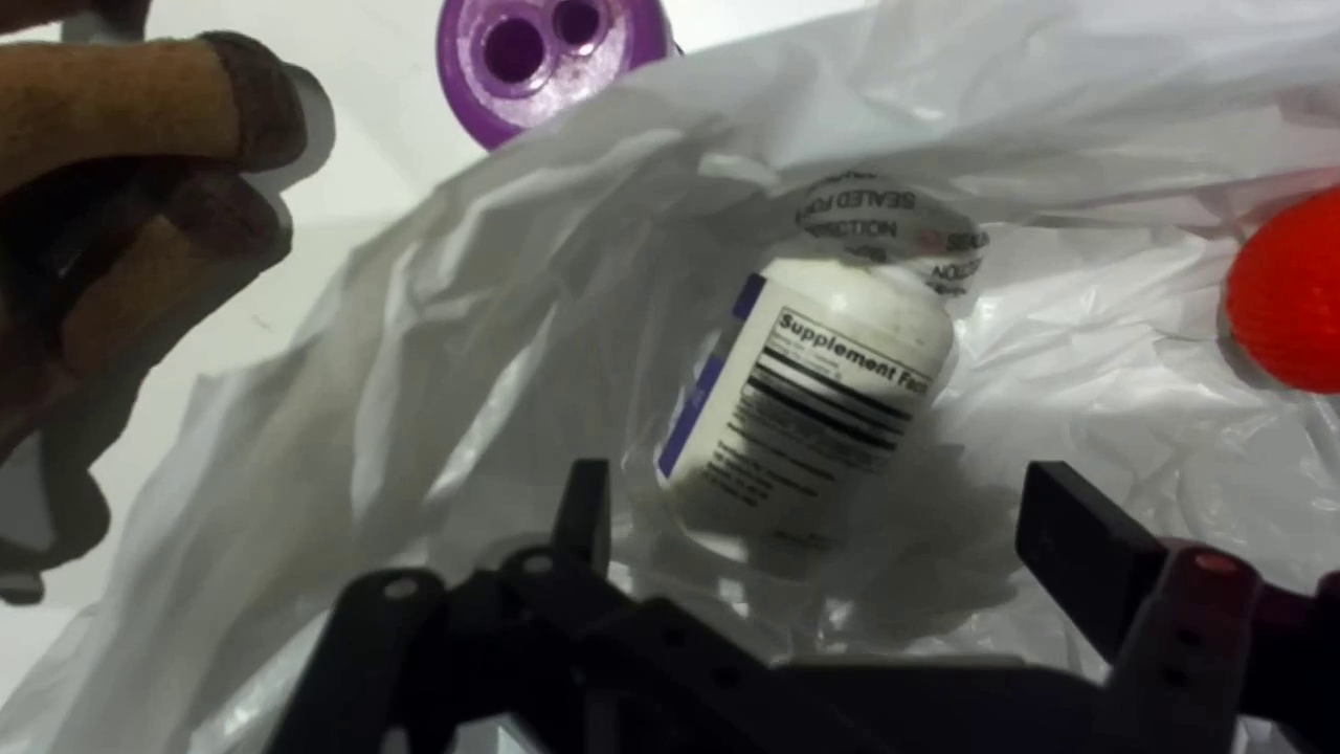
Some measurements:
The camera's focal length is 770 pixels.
> Test: the white bottle at (825, 362) width greater than 1 inch? (yes/no)
yes
